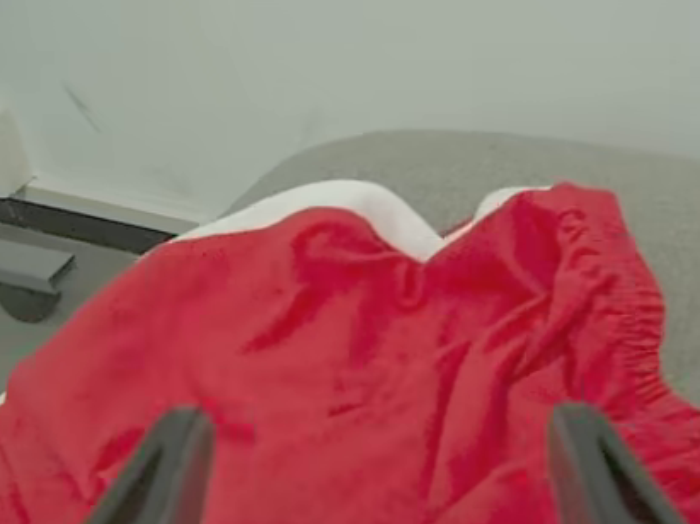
What depth would a depth sensor at the camera report for the point at (457, 7)? I need it in cm. 65.9 cm.
What's the range from the camera to the point at (680, 36)? I need it in cm. 59.1 cm.
Of the point at (269, 60) and the point at (487, 36), which is a longer way from the camera? The point at (269, 60).
camera to the point at (176, 75) distance pls
I need it in cm. 84.2 cm.
the camera and the point at (346, 45) more than 30 cm apart? True or false? True.
